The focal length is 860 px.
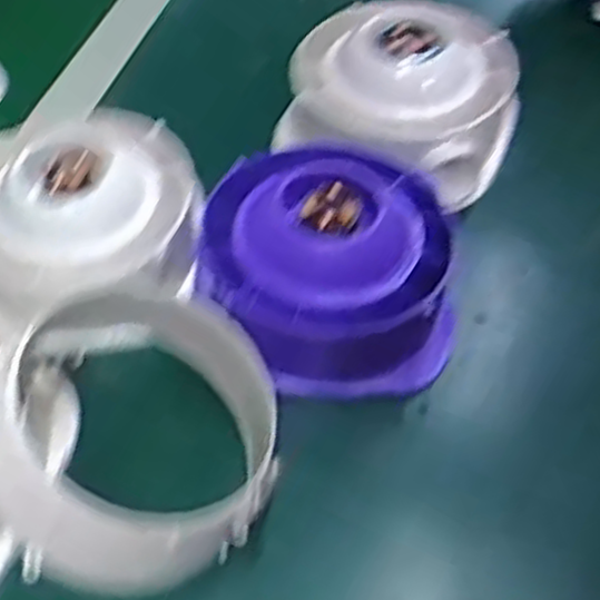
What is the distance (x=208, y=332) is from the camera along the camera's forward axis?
39.8 cm

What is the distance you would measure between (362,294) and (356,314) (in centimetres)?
1.1

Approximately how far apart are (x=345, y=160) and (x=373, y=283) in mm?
77

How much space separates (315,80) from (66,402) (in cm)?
23.7

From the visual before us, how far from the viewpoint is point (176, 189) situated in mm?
474

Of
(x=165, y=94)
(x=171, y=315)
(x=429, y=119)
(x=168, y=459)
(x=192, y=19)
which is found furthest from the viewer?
(x=165, y=94)

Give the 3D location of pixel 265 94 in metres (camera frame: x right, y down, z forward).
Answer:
(-0.033, -0.194, 0.809)

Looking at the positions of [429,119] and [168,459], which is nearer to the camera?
[168,459]

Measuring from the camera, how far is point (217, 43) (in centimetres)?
77.7

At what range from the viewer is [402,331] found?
418 millimetres

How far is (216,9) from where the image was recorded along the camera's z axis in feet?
2.436

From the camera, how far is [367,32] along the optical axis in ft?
1.703

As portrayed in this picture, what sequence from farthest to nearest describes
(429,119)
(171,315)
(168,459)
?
(429,119)
(168,459)
(171,315)

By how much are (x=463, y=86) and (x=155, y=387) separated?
0.820 feet

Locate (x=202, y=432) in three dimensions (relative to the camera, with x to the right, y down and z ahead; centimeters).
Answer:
(-5.1, 6.8, 44.5)

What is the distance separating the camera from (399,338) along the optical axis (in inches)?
16.55

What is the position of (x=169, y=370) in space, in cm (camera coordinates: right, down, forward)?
(-6.8, 3.6, 44.3)

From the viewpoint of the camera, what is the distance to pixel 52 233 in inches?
16.96

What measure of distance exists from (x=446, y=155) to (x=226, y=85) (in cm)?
38.0

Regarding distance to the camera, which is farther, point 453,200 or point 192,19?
point 192,19

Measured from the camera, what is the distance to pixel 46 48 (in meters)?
0.956

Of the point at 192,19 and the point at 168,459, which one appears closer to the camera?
the point at 168,459

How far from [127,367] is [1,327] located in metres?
0.069
